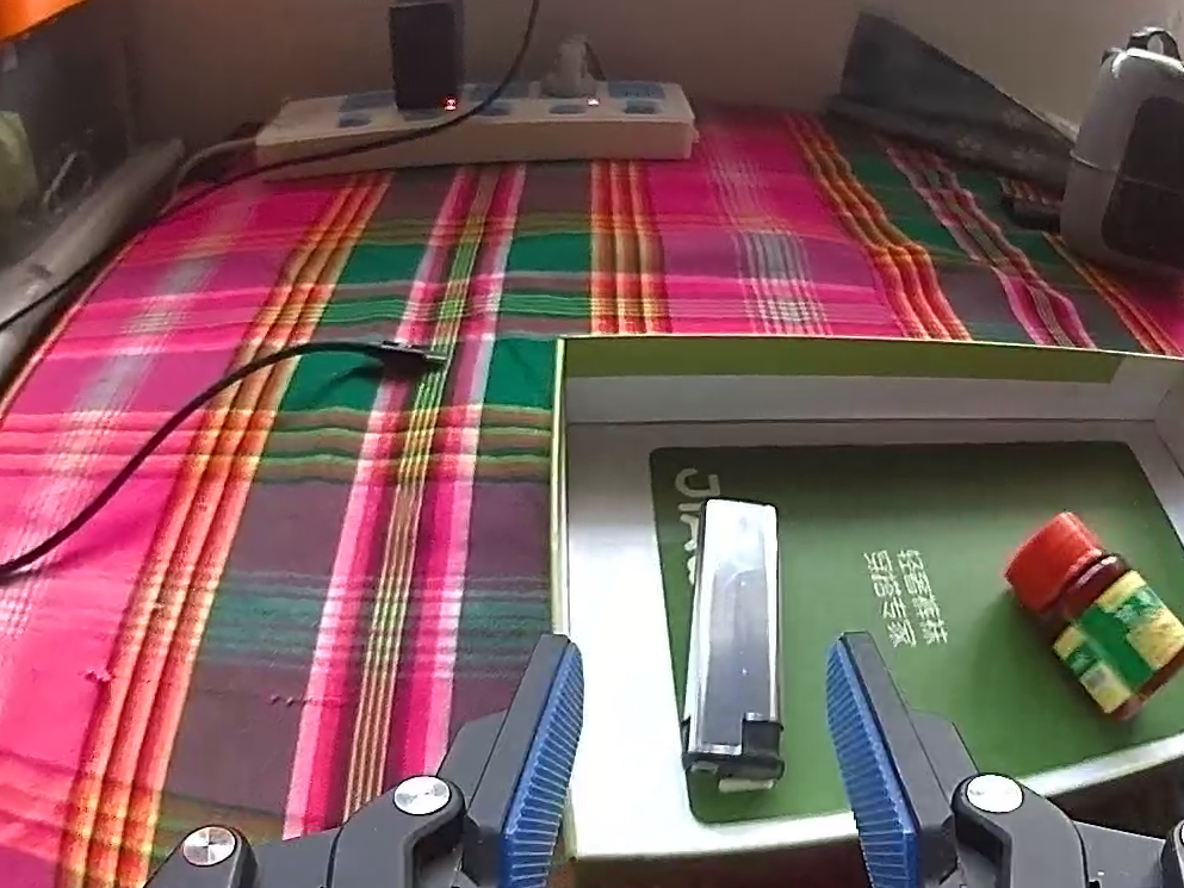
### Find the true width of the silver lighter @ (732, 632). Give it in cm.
approximately 2.2 cm

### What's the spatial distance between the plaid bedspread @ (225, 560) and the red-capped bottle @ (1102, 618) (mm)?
approximately 247 mm

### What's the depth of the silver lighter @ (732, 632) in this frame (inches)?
approximately 6.9 in

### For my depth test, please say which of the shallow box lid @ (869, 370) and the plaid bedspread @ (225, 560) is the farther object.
the shallow box lid

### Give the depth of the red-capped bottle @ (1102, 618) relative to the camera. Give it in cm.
approximately 17.2 cm

